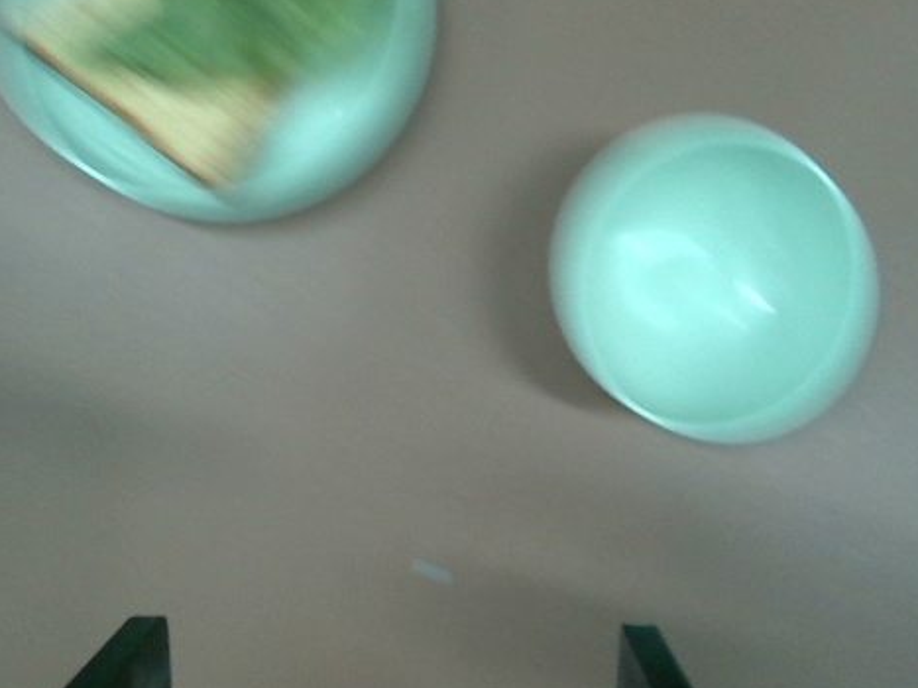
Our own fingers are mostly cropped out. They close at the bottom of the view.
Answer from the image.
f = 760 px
Along the tool axis, the blue plate at pixel x=333, y=126 sits beyond the tool tip by 9 inches.
To reach the blue plate at pixel x=333, y=126, the hand has to go left.
In the wrist view, the vertical jog that puts the tool tip in line with the blue plate at pixel x=333, y=126 is 6 inches up.
